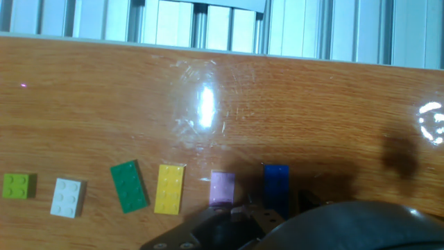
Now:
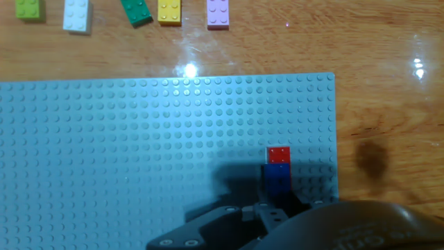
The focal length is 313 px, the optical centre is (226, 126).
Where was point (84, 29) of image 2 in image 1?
[73, 215]
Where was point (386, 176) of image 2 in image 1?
out of view
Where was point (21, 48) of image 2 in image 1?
[6, 223]
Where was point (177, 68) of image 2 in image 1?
out of view
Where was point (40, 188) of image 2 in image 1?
out of view
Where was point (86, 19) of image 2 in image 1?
[76, 205]
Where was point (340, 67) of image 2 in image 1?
out of view
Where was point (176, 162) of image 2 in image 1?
out of view
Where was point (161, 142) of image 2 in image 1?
out of view
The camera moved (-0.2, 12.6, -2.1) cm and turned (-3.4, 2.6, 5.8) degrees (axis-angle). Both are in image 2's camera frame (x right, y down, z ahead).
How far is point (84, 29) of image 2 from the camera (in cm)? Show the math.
Same point in image 1: (73, 215)
Lens distortion: small
Without the rotation = (73, 215) rotated by (3.4, -2.6, -5.8) degrees = (67, 213)
Disparity in y = 213 - 29 = 184 px
Pixels from centre = 213 - 126 = 87 px
Depth = (focal length · move down - pixels from centre · move ahead) / disparity = (313 · 12.6 - 87 · (-2.1)) / 184 = (3943.8 - (-182.7)) / 184 = 4126.5 / 184 = 22.4 cm
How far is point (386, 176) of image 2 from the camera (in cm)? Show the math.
Same point in image 1: out of view, so can't triangulate
Depth ≈ 25.3 cm
